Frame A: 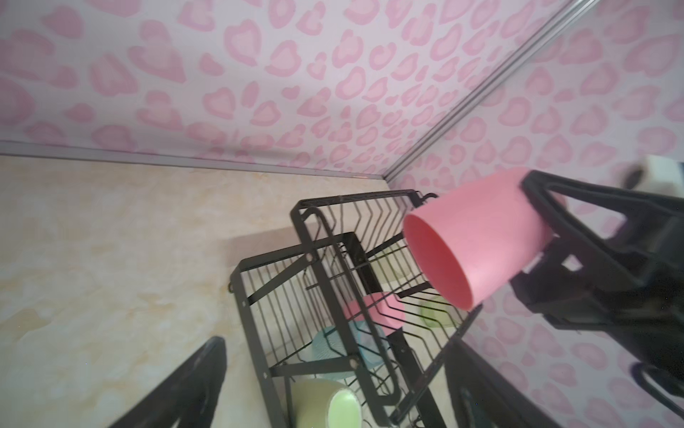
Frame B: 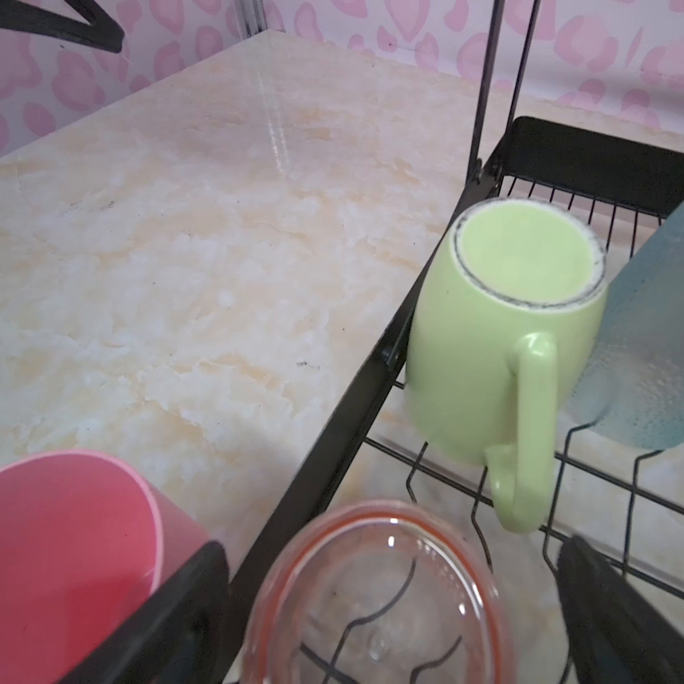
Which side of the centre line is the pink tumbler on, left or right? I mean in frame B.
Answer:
Left.
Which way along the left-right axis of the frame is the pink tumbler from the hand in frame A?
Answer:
Right.
